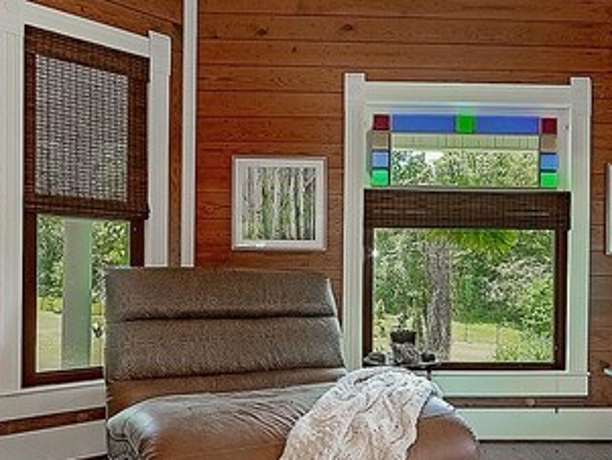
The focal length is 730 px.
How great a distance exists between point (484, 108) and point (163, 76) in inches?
75.2

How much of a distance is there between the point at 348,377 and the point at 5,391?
1846 millimetres

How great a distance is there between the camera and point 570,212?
434 centimetres

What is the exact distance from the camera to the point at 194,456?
7.92 ft

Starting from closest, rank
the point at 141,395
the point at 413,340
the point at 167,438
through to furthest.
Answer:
1. the point at 167,438
2. the point at 141,395
3. the point at 413,340

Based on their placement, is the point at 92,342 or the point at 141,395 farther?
the point at 92,342

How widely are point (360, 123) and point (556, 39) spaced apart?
1.31m

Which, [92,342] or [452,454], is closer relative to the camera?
[452,454]

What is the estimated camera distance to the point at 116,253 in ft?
14.4

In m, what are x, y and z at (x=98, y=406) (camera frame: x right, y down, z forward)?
(-1.13, 0.98, 4.30)

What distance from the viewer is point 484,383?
172 inches

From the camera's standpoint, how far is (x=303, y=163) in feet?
14.8

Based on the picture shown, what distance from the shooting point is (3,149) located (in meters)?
4.02

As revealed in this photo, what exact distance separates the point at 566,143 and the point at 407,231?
112 centimetres

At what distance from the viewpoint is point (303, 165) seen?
4.52 meters

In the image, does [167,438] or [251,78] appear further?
[251,78]

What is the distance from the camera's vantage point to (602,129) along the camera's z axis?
171 inches

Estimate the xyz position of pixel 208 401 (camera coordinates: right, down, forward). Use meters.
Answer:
(-0.38, 0.69, 3.00)

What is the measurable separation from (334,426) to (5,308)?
84.6 inches

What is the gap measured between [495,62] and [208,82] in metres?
1.73

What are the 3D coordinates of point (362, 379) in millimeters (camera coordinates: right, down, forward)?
(249, 647, 3153)

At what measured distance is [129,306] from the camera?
3.63 meters

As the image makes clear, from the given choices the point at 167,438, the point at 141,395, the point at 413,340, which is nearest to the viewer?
the point at 167,438
